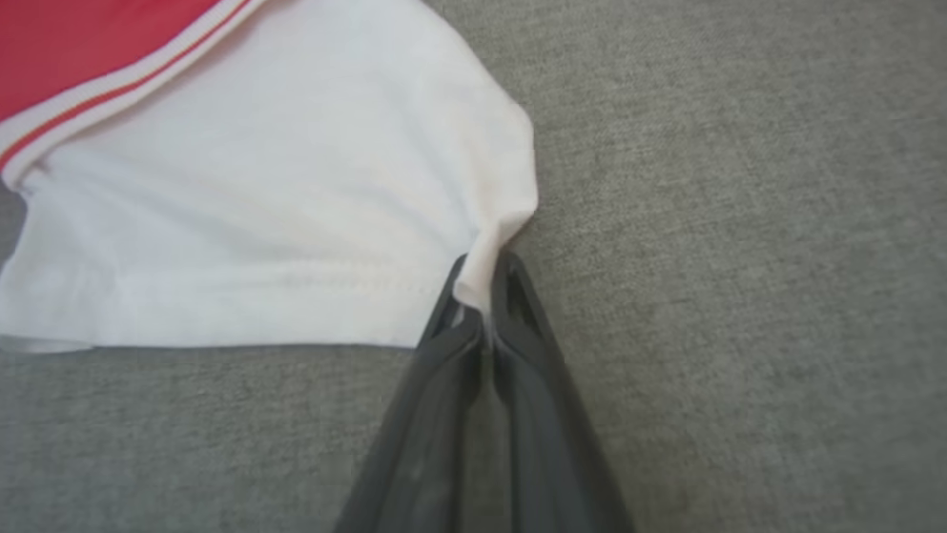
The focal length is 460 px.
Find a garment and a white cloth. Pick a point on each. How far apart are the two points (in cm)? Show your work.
Garment: pixel (256, 135), depth ≈ 11.8 cm
White cloth: pixel (259, 212), depth ≈ 10.7 cm
Offset across the image ≈ 2.2 cm
Depth offset = 11.8 - 10.7 = 1.1 cm
Distance = sqrt(offset across the image^2 + depth offset^2) = sqrt(2.2^2 + 1.1^2) = 2.5 cm
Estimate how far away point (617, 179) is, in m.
0.099
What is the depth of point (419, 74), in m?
0.113
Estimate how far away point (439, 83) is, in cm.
11.1
